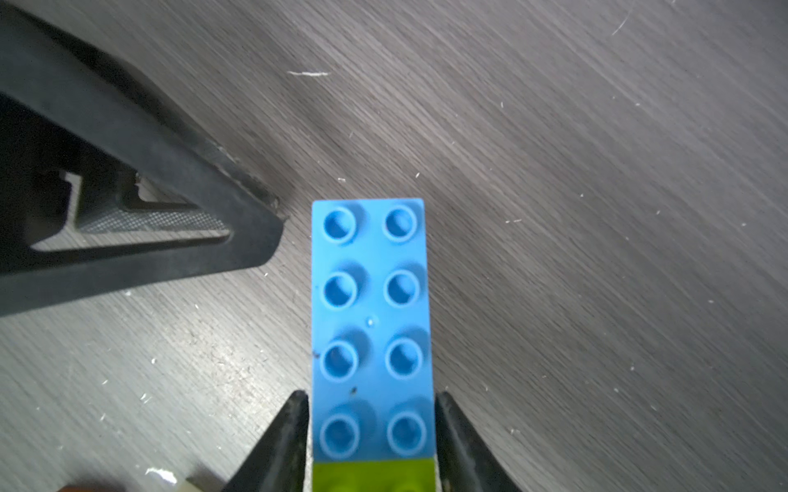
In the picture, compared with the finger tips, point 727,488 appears lower.
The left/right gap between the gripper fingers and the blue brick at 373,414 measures 0.8 cm to the left.
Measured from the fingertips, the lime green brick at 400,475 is 2.4 cm away.
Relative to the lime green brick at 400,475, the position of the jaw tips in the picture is higher.
